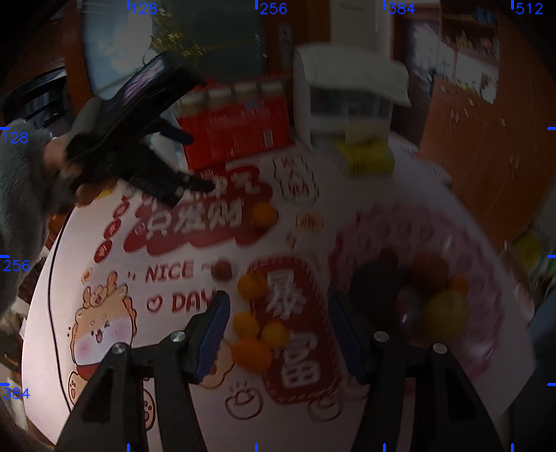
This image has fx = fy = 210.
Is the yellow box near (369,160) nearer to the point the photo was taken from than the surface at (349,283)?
Nope
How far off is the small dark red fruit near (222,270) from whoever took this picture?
11 inches
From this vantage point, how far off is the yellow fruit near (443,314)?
7 inches
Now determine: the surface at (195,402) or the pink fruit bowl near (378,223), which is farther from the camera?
The pink fruit bowl near (378,223)
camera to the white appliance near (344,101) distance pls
17 inches
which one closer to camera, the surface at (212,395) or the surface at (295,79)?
The surface at (212,395)
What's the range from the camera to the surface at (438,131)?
54 inches
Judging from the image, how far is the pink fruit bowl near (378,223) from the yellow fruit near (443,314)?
6 inches
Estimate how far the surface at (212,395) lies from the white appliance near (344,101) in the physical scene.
24 inches
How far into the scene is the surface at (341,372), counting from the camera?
8 inches
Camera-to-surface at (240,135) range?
19 inches
